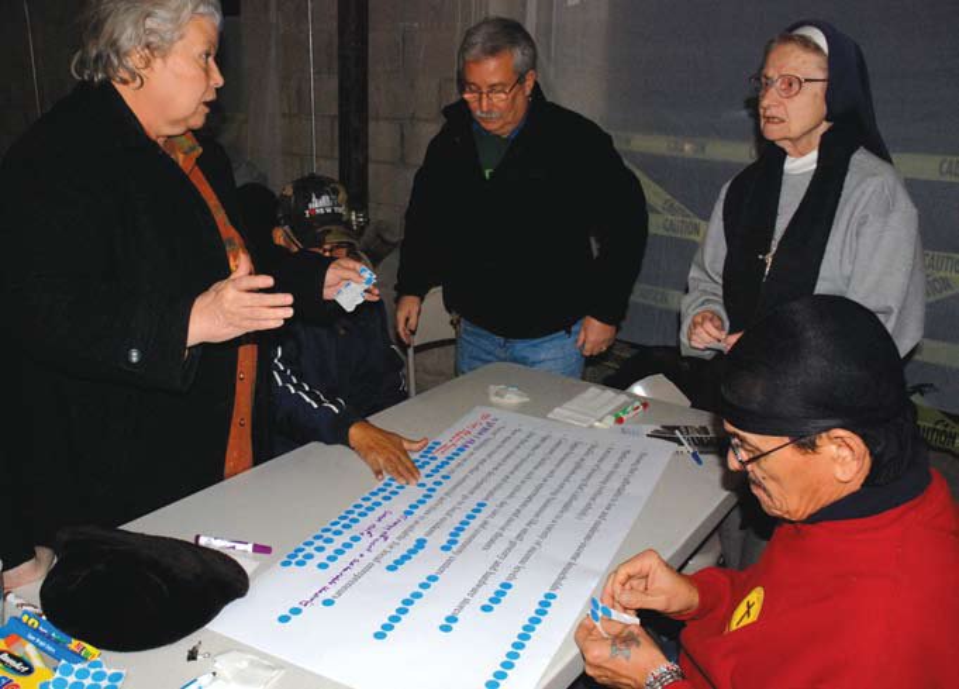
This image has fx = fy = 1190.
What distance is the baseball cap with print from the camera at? 2.43 meters
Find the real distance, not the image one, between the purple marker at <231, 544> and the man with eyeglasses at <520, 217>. 1.31 meters
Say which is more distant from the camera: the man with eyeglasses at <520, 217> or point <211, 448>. the man with eyeglasses at <520, 217>
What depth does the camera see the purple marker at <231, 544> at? 1.92 meters
